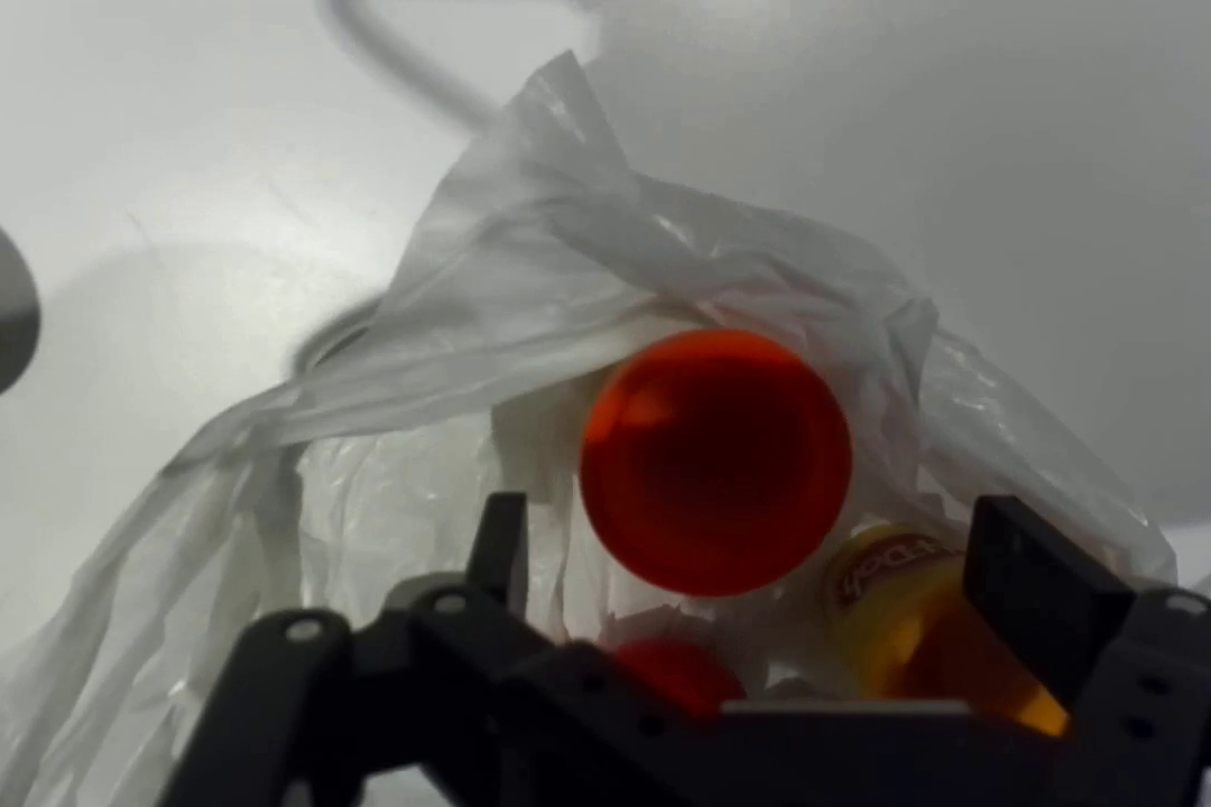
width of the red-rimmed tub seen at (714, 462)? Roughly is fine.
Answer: 0.05 meters.
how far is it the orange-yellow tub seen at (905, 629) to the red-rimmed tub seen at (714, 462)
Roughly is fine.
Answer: 0.06 meters.
